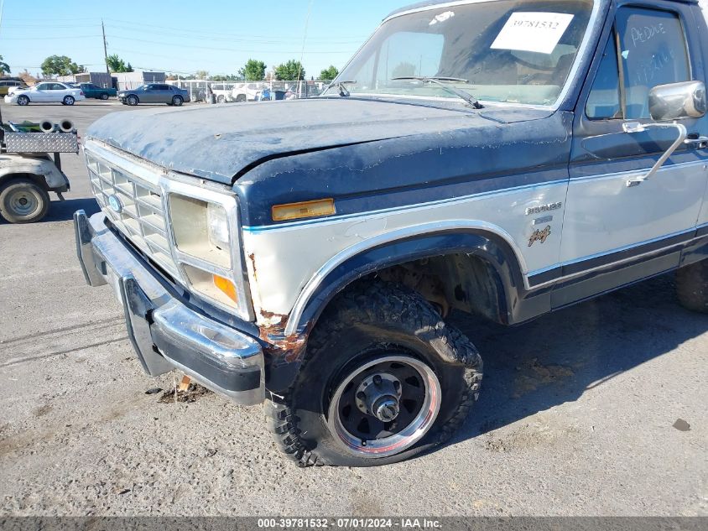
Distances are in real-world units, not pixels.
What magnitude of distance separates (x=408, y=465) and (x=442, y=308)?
95cm

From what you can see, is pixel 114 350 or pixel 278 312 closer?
pixel 278 312

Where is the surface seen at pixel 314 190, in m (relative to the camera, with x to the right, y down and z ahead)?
(-0.15, -0.28, 2.10)

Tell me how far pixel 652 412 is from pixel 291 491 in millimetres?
2128

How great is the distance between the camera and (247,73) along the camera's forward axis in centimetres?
7661

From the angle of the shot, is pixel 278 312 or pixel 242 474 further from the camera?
pixel 242 474

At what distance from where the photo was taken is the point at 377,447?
110 inches

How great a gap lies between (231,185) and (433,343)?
3.94 ft

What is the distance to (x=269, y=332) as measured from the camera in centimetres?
217

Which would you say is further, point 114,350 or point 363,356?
point 114,350

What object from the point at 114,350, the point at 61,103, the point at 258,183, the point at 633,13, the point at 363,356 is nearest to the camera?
the point at 258,183

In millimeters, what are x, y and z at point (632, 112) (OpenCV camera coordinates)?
(1587, -869, 3249)

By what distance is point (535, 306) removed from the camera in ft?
9.72

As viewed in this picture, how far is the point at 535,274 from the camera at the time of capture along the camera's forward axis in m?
2.86

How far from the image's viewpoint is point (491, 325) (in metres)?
4.38

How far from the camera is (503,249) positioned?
268 cm

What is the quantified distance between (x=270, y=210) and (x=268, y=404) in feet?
3.01

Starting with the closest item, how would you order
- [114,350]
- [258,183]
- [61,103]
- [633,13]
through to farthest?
[258,183], [633,13], [114,350], [61,103]

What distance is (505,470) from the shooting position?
9.20 feet

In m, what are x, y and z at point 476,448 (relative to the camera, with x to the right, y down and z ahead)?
(0.64, 0.95, 2.98)

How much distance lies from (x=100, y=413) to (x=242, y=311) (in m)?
1.55

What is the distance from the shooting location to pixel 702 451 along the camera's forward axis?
295cm

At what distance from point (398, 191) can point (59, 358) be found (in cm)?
277
